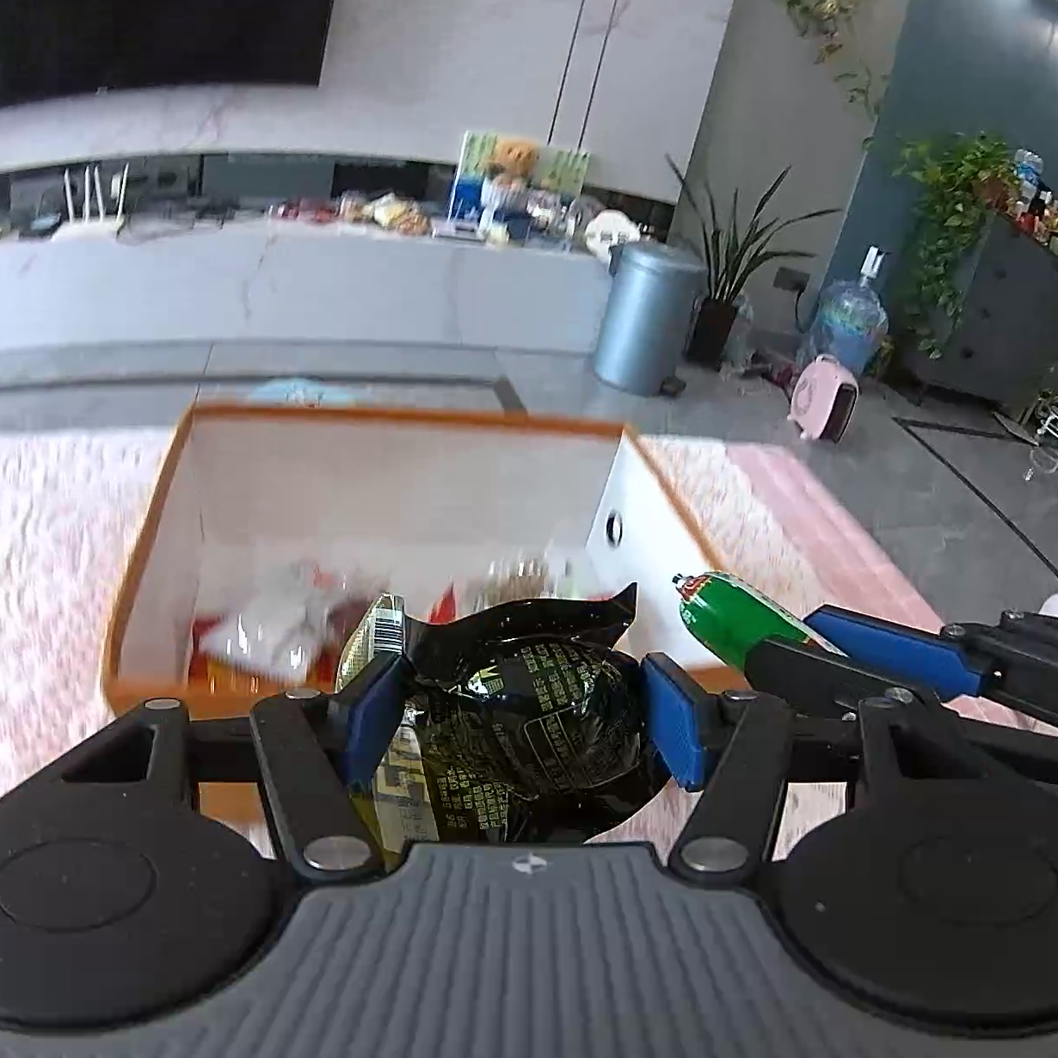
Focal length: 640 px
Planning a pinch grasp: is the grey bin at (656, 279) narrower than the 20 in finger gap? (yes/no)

Yes.

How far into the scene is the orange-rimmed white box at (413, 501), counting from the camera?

16.8 in.

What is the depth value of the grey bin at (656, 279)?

60.9 in.

